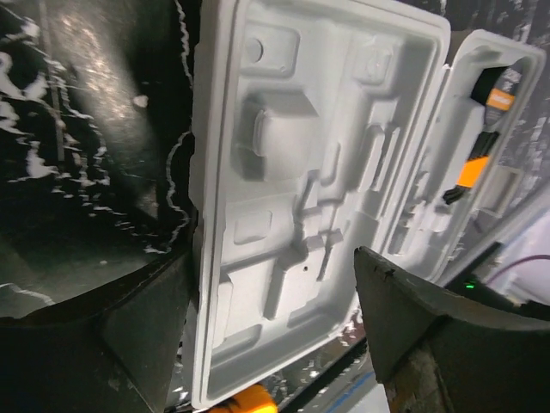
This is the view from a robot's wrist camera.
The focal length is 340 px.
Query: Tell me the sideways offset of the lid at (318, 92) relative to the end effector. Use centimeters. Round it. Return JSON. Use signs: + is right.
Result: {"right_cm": 2}
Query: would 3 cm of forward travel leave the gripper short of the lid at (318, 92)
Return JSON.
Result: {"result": true}
